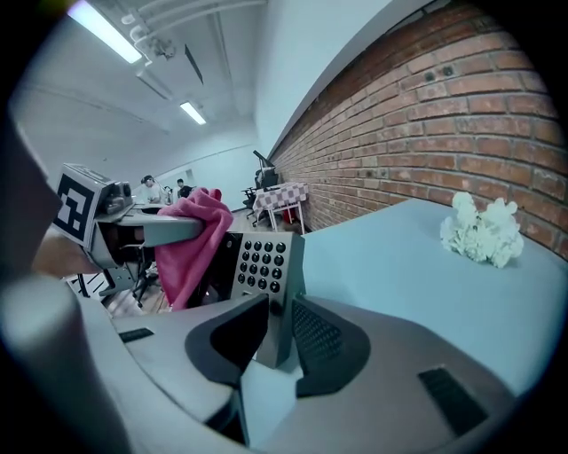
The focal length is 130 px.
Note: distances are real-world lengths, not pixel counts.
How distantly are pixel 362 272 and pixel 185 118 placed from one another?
4987 mm

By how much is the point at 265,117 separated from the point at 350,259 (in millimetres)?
2612

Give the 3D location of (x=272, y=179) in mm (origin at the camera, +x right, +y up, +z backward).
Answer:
(-213, 964, -2696)

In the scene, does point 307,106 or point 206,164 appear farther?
point 206,164

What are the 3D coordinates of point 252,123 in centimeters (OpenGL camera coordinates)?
(-93.4, 312.0, -345.0)

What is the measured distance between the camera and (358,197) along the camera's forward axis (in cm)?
74.1

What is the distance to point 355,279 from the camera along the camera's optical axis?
0.584ft

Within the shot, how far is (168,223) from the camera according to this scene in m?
0.121

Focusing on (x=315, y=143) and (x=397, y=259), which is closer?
(x=397, y=259)

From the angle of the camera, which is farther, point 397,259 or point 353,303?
point 397,259

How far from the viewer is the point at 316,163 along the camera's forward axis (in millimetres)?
1139

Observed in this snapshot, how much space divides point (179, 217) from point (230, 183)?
4420 mm

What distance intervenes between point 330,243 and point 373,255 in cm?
9.4

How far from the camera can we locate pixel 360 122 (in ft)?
1.718

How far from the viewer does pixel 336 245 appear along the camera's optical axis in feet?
0.890

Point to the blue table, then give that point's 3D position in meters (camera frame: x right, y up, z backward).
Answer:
[400, 265], at (0.189, -0.064, -0.169)

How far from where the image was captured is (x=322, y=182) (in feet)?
3.738

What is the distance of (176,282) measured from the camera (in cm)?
14.0
